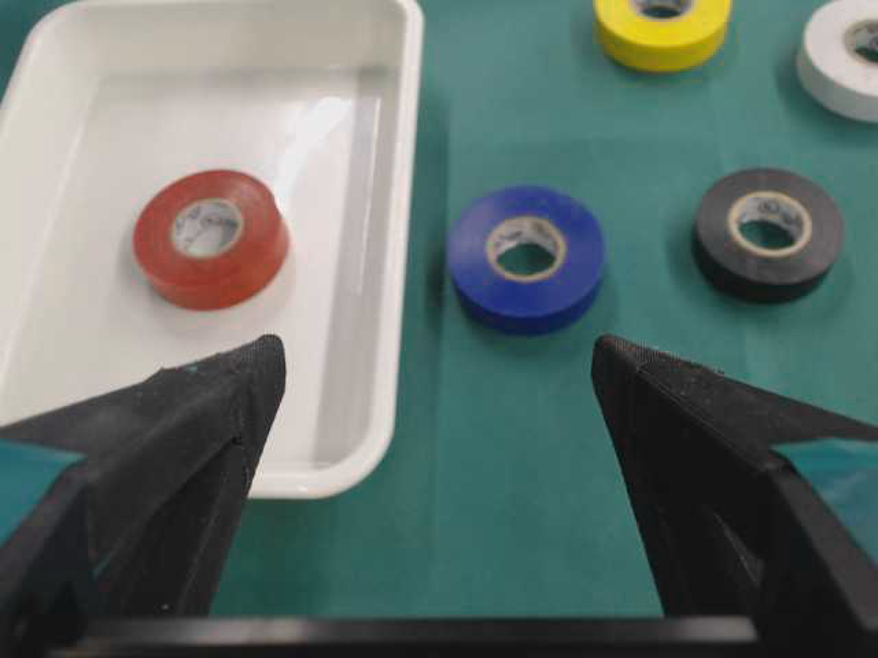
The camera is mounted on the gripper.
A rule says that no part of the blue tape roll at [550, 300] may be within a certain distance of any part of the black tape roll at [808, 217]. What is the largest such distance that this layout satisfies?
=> Roughly 0.042 m.
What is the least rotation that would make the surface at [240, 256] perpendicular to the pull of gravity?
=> Roughly 9 deg.
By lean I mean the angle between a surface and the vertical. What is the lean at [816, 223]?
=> Roughly 85 deg.
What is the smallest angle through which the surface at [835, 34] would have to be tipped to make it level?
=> Roughly 3 deg.
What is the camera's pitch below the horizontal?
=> Roughly 60 deg.
